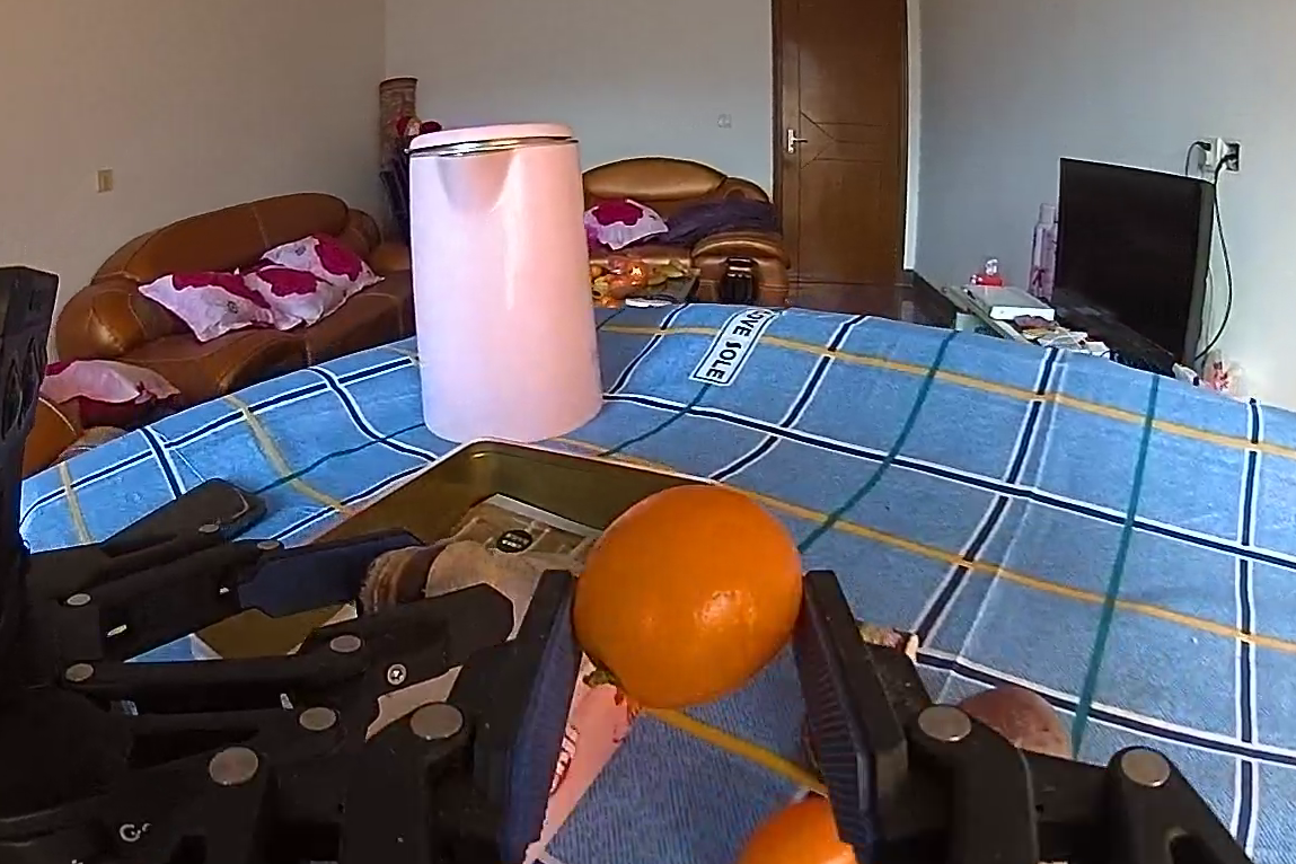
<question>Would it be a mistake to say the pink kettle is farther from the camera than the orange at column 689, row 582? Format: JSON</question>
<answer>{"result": "no"}</answer>
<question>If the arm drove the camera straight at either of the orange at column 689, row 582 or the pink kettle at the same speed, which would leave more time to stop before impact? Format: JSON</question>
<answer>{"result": "the pink kettle"}</answer>
